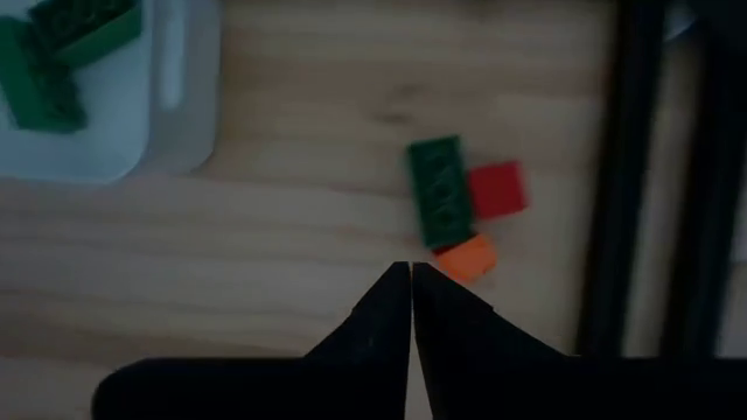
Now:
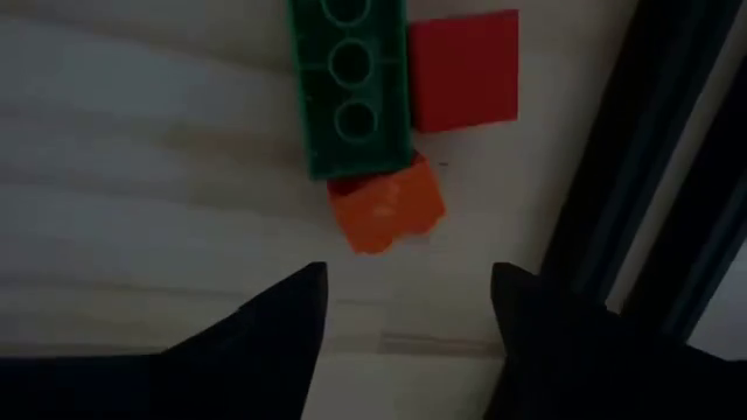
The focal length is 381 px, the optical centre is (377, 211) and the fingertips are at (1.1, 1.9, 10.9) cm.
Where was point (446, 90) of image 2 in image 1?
[488, 199]
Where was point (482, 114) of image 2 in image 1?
[508, 208]
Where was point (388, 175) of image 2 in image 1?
[462, 243]
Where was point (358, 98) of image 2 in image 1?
[445, 206]
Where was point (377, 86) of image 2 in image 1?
[454, 200]
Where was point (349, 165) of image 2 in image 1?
[444, 239]
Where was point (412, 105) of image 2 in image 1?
[472, 208]
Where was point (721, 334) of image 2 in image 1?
out of view
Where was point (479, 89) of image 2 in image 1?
[504, 196]
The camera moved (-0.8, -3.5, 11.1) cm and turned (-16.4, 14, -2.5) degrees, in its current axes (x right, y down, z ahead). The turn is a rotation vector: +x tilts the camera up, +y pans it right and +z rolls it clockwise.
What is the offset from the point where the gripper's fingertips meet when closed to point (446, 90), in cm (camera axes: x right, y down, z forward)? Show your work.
Same point in image 1: (488, 199)
Lens distortion: small
Without the rotation = (488, 199) rotated by (16.4, -14, 2.5) degrees = (397, 91)
Shift in x = 397 - 446 = -49 px
Pixels from centre = 397 - 377 = 20 px
Depth = (focal length × move right - pixels from centre × move ahead) / shift = (381 × (-0.8) - 20 × 11.1) / (-49) = (-304.8 - 222) / (-49) = -526.8 / (-49) = 10.8 cm
Right of the camera = (x - centre x) × depth / focal length = (446 - 377) × 10.8 / 381 = 2.0 cm
Down from the camera = (y - centre y) × depth / focal length = (90 - 211) × 10.8 / 381 = -3.4 cm
From the fingertips = (right, down, depth) - fingertips = (2.0, -3.4, 10.8) - (1.1, 1.9, 10.9) = (0.9, -5.3, -0.1) cm
Between the fingers? no
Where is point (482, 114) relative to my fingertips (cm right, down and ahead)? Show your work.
Same point in image 1: (508, 208)
Lens distortion: small
Without the rotation = (508, 208) rotated by (16.4, -14, 2.5) degrees = (415, 102)
Shift in x = 415 - 482 = -67 px
Pixels from centre = 415 - 377 = 38 px
Depth = (focal length × move right - pixels from centre × move ahead) / shift = (381 × (-0.8) - 38 × 11.1) / (-67) = (-304.8 - 421.8) / (-67) = -726.6 / (-67) = 10.8 cm
Right of the camera = (x - centre x) × depth / focal length = (482 - 377) × 10.8 / 381 = 3.0 cm
Down from the camera = (y - centre y) × depth / focal length = (114 - 211) × 10.8 / 381 = -2.7 cm
From the fingertips = (right, down, depth) - fingertips = (3.0, -2.7, 10.8) - (1.1, 1.9, 10.9) = (1.9, -4.6, -0.1) cm
Between the fingers? no
